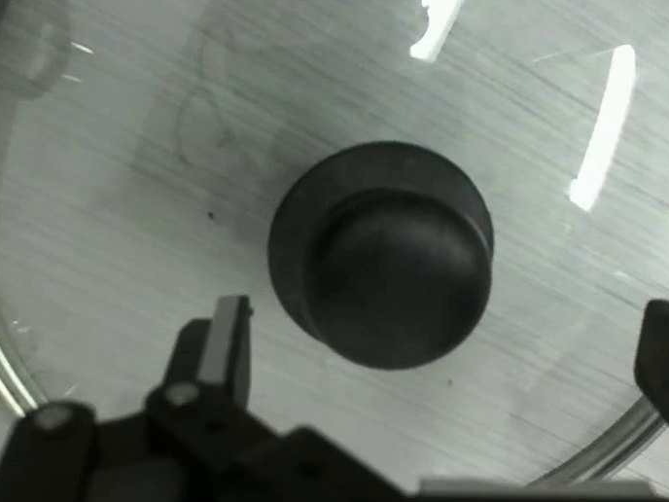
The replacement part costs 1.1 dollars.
Along the viewing direction, how far away is the spot at pixel 570,442? Answer in a sentence.
Seen from the camera, the spot at pixel 570,442 lies at a depth of 26.2cm.
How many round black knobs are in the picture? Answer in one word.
One
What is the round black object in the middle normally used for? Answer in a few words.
Lifting the lid
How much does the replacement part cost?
The replacement part costs 1.1 dollars.
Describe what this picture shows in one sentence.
A round black knob on a clear lid with a metal rim is seen from above over a shiny grey surface, with dark gripper parts at the edges.
